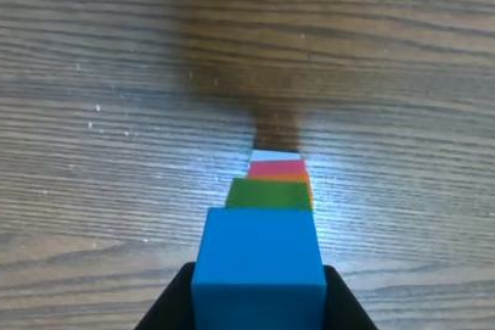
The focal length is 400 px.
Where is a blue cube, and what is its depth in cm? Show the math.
Location: (259, 277)
Endpoints: (192, 289), (325, 289)
Size in the image = 325 - 192 = 133 px
Physical size: about 2.6 cm
Distance from the camera = focal length * physical size / size in the image = 400 * 2.6 / 133 = 7.8 cm
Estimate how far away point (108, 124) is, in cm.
21.4
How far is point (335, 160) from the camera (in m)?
0.21
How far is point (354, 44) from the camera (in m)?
0.20
